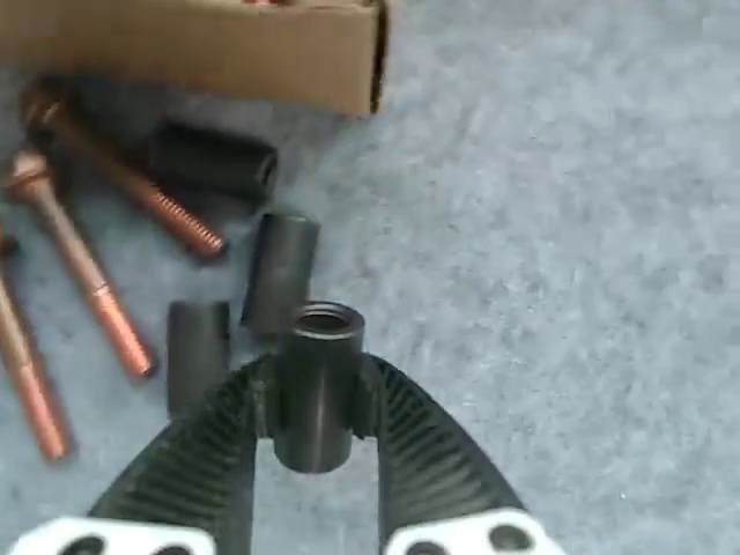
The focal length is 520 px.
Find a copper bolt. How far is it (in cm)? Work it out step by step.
Location: (44, 110)
Edges: (23, 94), (221, 252)
Size in the image = √((221 - 23)² + (252 - 94)²) = 253 px
Real size ≈ 7.4 cm
Distance from the camera = focal length · real size / size in the image = 520 · 7.4 / 253 = 15.2 cm
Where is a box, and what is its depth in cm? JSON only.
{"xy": [317, 52], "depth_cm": 12.7}
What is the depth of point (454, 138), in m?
0.171
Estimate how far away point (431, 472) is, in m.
0.089
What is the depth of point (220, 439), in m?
0.095
